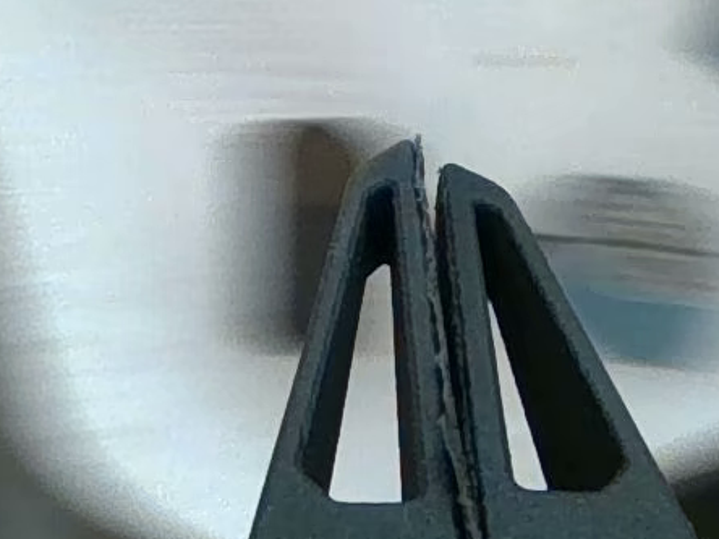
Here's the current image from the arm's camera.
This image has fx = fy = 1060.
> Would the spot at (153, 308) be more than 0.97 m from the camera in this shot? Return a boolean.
False
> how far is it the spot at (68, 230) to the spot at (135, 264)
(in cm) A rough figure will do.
5 cm
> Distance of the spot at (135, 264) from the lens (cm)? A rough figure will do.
64 cm
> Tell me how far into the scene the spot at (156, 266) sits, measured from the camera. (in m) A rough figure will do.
0.64 m
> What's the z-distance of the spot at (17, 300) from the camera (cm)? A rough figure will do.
60 cm
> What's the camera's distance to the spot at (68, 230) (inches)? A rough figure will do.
26 in
